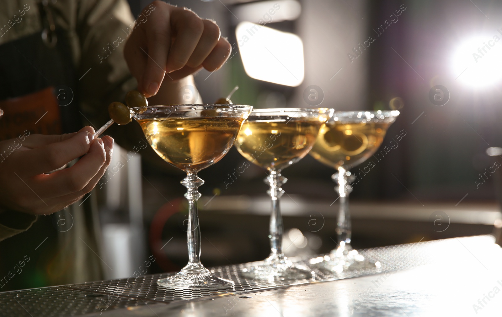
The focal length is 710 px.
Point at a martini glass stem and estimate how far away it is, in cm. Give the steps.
Pixel: (193, 217)
Endpoints: (192, 172), (194, 264)
Apparent span = sqrt((194 - 192)**2 + (264 - 172)**2) = 92 px
Physical span ~ 8.0 cm
Distance from the camera = focal length * physical span / apparent span = 710 * 8.0 / 92 = 61.7 cm
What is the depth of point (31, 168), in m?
0.58
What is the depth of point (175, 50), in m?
0.66
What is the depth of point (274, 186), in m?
0.69
